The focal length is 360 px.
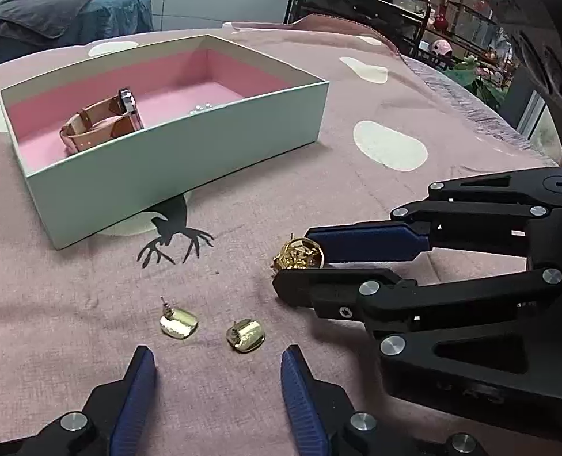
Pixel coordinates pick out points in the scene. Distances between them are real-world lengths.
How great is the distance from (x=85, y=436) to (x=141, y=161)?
134 millimetres

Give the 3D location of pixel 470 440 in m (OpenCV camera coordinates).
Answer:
(0.050, 0.050, 0.067)

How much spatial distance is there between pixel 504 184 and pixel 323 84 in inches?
5.44

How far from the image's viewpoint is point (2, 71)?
1.007ft

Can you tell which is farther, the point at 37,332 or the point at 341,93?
the point at 341,93

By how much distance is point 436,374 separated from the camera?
0.251 feet

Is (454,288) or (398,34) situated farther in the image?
(398,34)

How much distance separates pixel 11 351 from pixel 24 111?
204 mm

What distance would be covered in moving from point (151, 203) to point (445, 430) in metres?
0.180

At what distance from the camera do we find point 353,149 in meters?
0.265

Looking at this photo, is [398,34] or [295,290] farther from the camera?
[398,34]

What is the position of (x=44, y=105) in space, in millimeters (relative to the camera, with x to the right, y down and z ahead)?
(-181, -104, 224)

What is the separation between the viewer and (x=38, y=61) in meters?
0.337

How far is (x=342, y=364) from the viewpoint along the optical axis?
0.131 metres

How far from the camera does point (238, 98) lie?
0.303 meters

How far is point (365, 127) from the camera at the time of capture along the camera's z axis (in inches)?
11.58

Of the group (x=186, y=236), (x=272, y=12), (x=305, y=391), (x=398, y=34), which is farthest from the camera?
(x=272, y=12)

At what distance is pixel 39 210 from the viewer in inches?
5.23

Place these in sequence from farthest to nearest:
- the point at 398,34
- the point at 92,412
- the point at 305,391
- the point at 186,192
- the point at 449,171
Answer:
the point at 398,34
the point at 449,171
the point at 186,192
the point at 305,391
the point at 92,412

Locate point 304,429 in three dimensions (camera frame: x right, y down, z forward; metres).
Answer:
(0.008, 0.055, 0.087)

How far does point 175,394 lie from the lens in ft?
0.365

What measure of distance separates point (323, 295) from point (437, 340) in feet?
0.170

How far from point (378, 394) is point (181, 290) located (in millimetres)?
94
